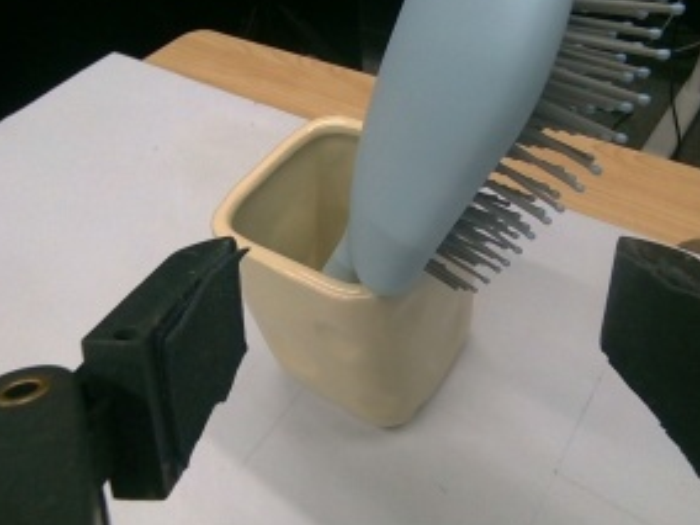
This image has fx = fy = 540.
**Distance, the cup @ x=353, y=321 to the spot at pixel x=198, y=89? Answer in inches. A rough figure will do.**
14

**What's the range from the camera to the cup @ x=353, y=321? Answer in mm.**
176

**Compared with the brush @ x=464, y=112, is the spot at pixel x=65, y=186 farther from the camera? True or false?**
true

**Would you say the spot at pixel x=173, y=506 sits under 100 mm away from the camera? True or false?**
false

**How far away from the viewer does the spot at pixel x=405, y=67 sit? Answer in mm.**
111

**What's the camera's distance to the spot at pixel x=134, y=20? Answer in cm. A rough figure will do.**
127

